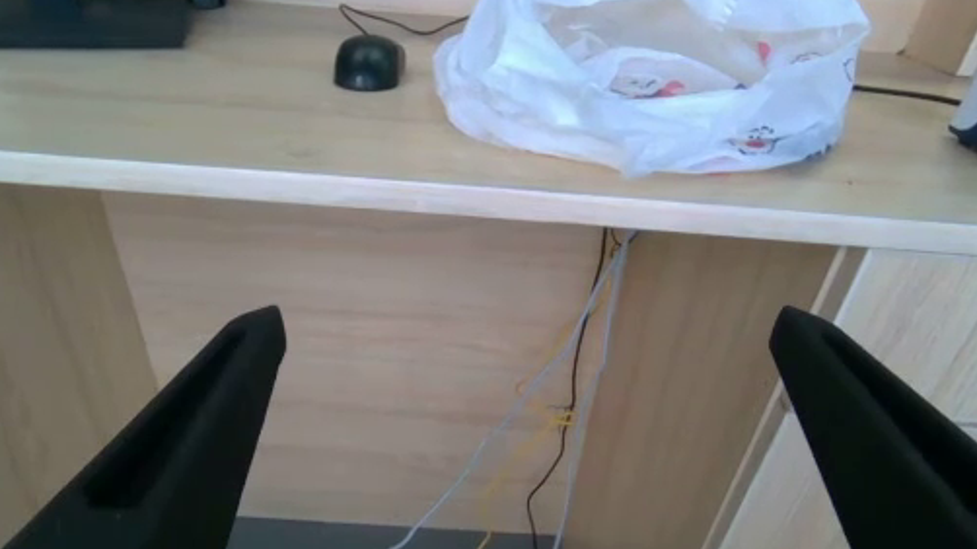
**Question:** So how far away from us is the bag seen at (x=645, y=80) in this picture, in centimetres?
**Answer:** approximately 50.1 centimetres

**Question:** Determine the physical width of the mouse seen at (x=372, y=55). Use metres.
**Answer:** approximately 0.054 metres

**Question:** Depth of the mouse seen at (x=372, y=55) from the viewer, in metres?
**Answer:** approximately 0.497 metres

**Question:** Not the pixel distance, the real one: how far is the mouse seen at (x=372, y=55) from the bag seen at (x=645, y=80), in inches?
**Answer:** approximately 8.5 inches

